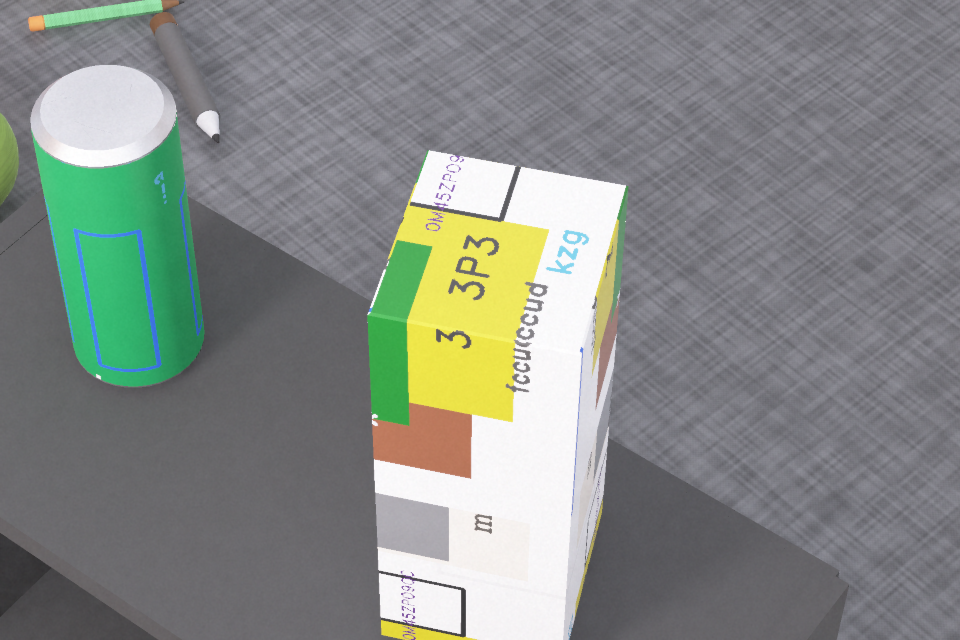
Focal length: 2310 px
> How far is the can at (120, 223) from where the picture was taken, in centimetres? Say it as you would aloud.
Eighty-five centimetres.
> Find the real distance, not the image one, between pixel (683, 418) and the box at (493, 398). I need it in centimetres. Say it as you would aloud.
Fifty centimetres.
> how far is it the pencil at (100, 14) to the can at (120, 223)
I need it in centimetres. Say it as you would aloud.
Fifty-eight centimetres.
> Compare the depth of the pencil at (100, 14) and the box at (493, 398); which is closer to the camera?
The box.
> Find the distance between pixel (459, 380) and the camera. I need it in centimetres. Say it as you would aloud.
Seventy-three centimetres.
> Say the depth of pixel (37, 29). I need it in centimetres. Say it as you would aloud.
One hundred forty centimetres.
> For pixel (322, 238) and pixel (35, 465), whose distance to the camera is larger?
Pixel (322, 238).
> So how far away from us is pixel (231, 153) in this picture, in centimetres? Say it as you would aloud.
One hundred thirty-four centimetres.
